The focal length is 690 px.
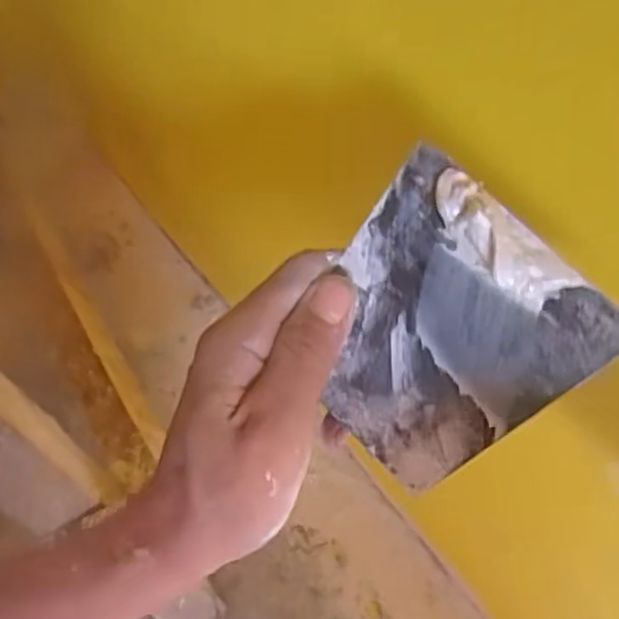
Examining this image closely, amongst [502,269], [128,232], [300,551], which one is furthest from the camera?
[128,232]

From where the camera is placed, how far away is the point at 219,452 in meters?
0.240

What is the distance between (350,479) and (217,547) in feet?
1.592

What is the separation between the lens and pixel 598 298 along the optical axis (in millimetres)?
232

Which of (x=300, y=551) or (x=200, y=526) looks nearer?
(x=200, y=526)

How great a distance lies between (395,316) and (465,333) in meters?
0.026

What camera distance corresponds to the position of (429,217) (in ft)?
0.810

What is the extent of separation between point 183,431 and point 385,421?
0.074m

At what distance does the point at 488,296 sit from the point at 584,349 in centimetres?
3.6

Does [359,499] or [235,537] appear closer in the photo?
[235,537]

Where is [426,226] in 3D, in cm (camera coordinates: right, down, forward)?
(4.3, -3.0, 24.6)

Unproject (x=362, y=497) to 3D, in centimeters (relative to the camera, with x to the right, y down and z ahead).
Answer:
(5.5, 19.2, 71.3)

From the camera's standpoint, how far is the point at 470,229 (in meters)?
0.235

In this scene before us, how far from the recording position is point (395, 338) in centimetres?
25.3

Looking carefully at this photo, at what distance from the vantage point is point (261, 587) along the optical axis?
0.677 metres

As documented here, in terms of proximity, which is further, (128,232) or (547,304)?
(128,232)

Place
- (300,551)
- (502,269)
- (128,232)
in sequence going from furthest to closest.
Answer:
(128,232), (300,551), (502,269)

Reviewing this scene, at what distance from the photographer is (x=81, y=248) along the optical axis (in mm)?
936

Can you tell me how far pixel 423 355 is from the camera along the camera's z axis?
251 millimetres

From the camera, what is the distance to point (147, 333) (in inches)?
32.76

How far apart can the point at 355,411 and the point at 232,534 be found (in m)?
0.062

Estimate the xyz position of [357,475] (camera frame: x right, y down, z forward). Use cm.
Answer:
(5.1, 17.1, 71.4)

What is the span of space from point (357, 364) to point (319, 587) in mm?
459
